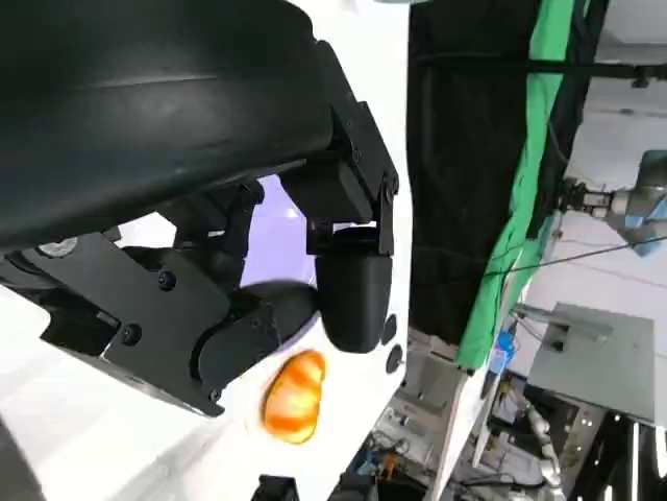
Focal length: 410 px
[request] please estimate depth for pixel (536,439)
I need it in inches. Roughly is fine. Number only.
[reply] 75
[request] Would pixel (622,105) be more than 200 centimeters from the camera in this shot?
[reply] no
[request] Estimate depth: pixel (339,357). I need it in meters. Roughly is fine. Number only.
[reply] 0.56
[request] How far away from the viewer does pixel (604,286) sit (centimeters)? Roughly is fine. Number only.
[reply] 172
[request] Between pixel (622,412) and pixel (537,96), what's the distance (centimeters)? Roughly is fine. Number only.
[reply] 85
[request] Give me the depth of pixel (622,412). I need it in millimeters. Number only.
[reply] 1067
